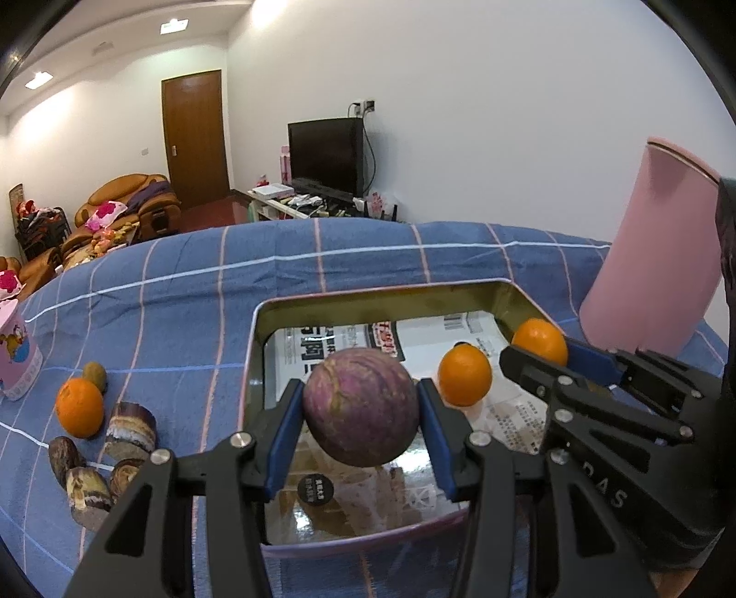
> What's the depth of the blue checked cloth seen at (183, 294) in this frame?
0.216 m.
> What's the depth of the purple fruit seen at (361, 407) in this frame?
0.090 m.
> Tell me how wide the purple fruit seen at (361, 407) is.
0.043 m.
> What is the direct line distance between the purple fruit seen at (361, 407) and the blue checked cloth seen at (183, 294)?
0.208 m.
